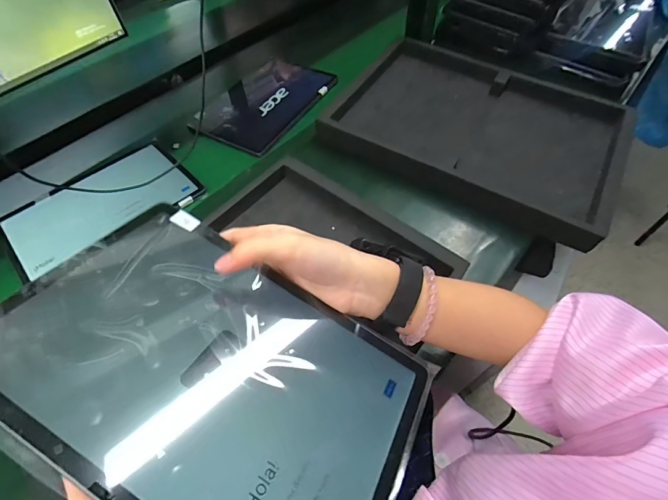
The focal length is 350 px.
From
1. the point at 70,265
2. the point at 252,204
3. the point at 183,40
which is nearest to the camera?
the point at 70,265

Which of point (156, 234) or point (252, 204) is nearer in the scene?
point (156, 234)

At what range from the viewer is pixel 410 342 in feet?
0.99

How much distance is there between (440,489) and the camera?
33.6cm

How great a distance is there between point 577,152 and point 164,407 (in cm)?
62.0

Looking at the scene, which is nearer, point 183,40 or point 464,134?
point 464,134

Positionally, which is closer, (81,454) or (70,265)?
(81,454)

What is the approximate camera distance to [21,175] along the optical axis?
63.1 cm

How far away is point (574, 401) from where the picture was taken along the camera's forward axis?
262 millimetres

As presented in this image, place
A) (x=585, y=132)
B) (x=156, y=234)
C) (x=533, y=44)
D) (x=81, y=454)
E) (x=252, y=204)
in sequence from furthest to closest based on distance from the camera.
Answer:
1. (x=533, y=44)
2. (x=585, y=132)
3. (x=252, y=204)
4. (x=156, y=234)
5. (x=81, y=454)

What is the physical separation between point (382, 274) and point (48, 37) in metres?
0.62

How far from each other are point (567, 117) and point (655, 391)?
50.6cm

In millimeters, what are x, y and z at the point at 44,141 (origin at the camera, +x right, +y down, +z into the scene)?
(-517, -193, 632)

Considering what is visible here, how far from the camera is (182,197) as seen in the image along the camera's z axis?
513mm

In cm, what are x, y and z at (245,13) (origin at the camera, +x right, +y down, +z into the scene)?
(-28.8, -77.2, 115.5)

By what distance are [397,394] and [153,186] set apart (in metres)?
0.46

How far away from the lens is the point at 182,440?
19.3cm

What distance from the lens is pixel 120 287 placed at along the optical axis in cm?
23.6

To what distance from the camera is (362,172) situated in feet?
1.76

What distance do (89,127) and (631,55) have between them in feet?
3.17

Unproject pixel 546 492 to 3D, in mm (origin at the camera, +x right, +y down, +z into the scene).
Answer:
(139, 158, 231)

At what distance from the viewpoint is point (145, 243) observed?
0.26m

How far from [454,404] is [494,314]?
0.32m
